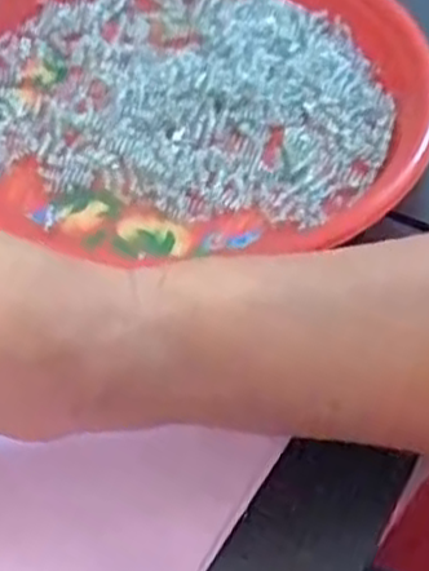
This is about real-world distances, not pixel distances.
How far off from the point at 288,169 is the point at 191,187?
0.044 m

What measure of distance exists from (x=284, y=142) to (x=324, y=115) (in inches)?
1.00

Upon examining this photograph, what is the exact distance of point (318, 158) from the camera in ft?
1.304

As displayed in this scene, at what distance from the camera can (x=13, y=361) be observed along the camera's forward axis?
23.5 centimetres

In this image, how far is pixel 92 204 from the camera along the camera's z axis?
382 mm

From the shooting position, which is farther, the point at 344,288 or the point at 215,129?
the point at 215,129

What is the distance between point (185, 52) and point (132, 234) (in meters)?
0.109

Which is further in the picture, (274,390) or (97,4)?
(97,4)

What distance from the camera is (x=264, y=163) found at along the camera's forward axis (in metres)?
0.394

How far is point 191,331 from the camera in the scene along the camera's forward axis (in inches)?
10.04

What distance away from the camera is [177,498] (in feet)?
0.937

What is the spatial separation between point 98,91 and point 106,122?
2.9 centimetres

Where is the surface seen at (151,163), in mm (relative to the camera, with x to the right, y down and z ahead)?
(-28, -53, 391)

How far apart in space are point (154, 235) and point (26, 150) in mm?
78

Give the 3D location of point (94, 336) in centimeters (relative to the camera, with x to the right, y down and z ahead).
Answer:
(-3.4, 1.4, 24.3)

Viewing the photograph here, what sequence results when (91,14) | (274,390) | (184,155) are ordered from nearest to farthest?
(274,390), (184,155), (91,14)

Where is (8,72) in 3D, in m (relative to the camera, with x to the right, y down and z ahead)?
(-0.101, -0.104, 0.435)

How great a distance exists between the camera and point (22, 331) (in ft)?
0.770

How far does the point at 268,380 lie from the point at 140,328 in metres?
0.044

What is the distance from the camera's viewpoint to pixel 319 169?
39.4 cm

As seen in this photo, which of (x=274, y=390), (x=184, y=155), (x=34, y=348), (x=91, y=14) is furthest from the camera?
(x=91, y=14)

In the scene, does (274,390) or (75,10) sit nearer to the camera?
(274,390)

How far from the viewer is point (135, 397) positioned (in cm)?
25.4
